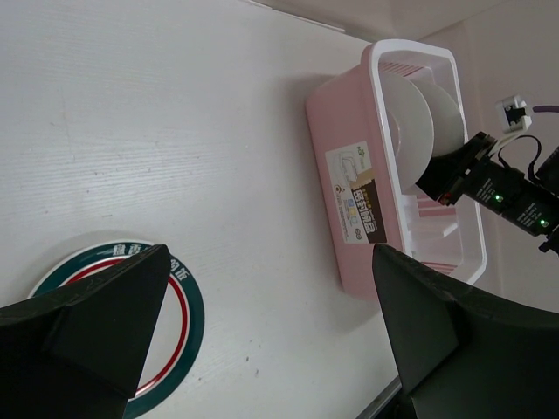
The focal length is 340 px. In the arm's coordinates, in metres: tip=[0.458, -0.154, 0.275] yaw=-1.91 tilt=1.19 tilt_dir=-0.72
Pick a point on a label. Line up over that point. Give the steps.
Label: pixel (362, 205)
Spot straight below the gripper: (100, 261)
Error right in the image ≈ 0.330 m
Error up in the image ≈ 0.081 m
Image right, in the arm's axes = (cos(yaw), sin(yaw)) = (cos(-1.91), sin(-1.91)) = (-0.333, -0.943)
Image up, in the arm's axes = (-sin(yaw), cos(yaw)) = (0.943, -0.333)
Move = error right · image right + error up · image up = 0.330 · (-0.333, -0.943) + 0.081 · (0.943, -0.333) = (-0.034, -0.338) m
Target = tip + move = (0.458, -0.154) + (-0.034, -0.338) = (0.424, -0.492) m
Distance to move = √((-0.034)² + (-0.338)²) = 0.340 m
Lined up already (within 0.02 m)? 0.340 ≥ 0.02, so no
